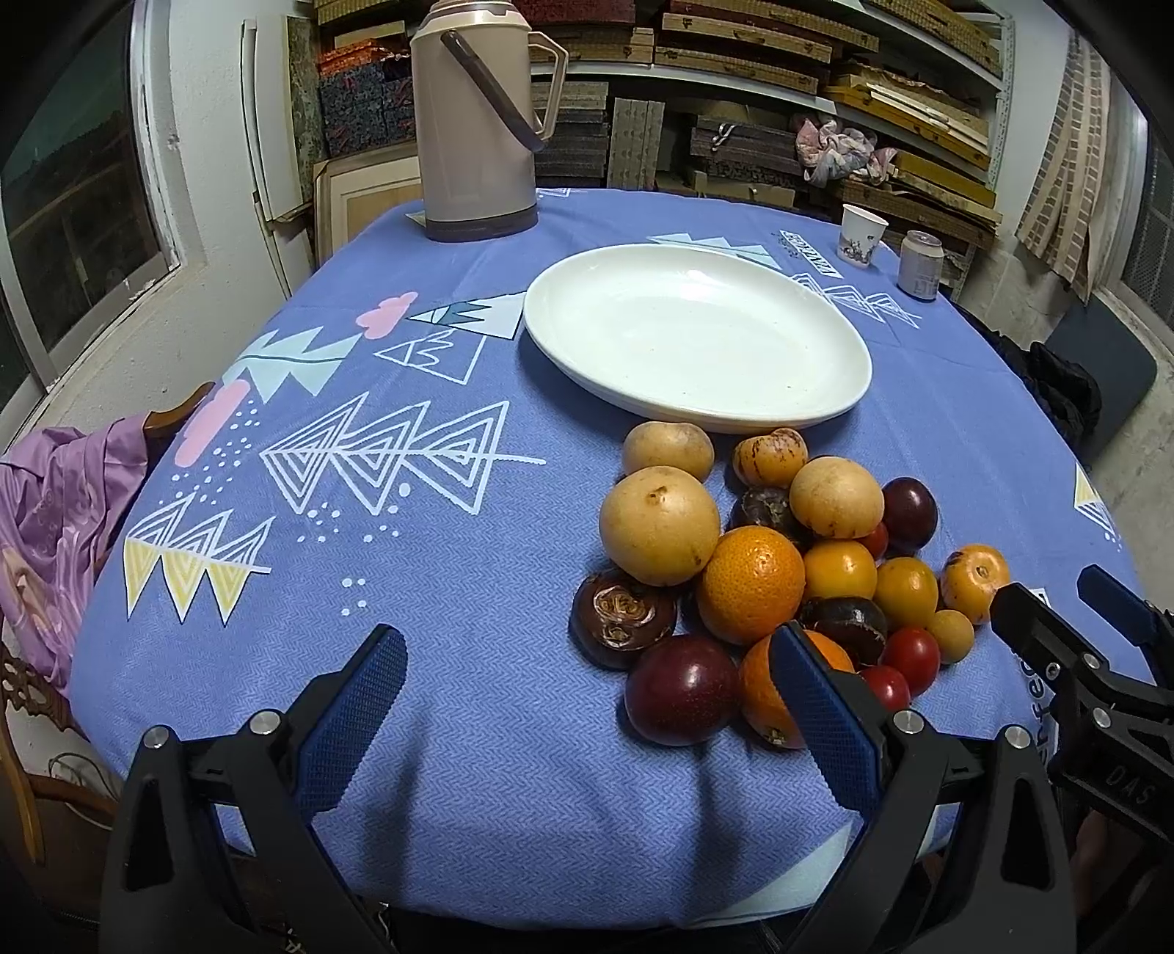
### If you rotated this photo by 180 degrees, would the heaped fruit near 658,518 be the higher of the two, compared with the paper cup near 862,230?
Yes.

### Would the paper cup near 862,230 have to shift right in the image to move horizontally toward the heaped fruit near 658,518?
No.

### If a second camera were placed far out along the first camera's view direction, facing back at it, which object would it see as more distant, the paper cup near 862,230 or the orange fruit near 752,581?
The orange fruit.

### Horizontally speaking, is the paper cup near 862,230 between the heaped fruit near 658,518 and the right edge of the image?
Yes.

